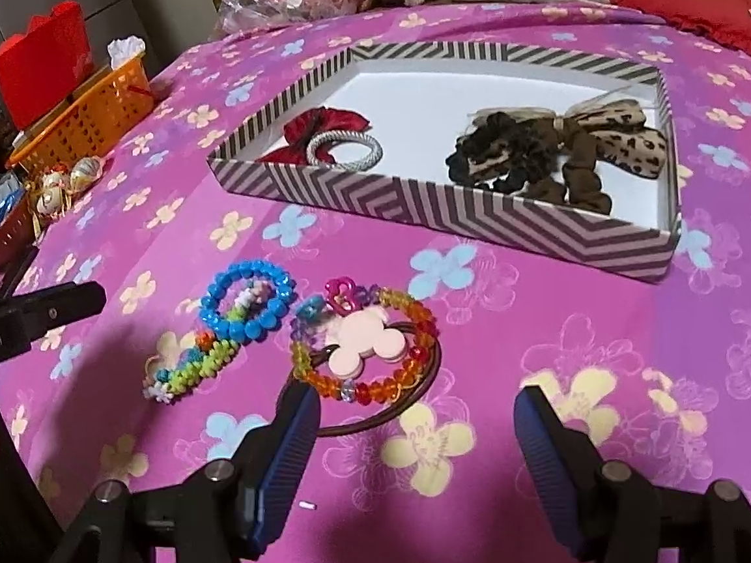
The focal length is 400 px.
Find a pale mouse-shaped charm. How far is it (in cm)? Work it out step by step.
Pixel: (364, 335)
Opposite edges: (331, 353), (394, 329)
Size in pixels = √((394 - 331)² + (353 - 329)²) = 67 px
Physical size ≈ 3.2 cm
Distance from the camera = focal length · physical size / size in pixels = 400 · 3.2 / 67 = 19.1 cm
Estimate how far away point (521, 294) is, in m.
0.191
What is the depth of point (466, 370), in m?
0.172
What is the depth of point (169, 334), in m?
0.219
